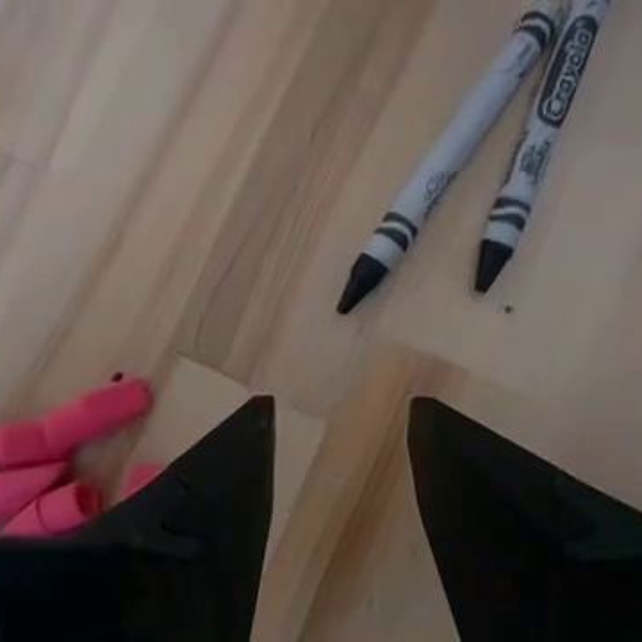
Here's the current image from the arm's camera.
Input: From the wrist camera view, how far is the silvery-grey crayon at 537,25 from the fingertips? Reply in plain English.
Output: Distance from the fingertips to the silvery-grey crayon at 537,25: 10.7 centimetres.
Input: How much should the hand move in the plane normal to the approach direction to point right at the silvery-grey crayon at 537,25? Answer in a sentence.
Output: It's 4.8 centimetres to the right and 7.6 centimetres up.
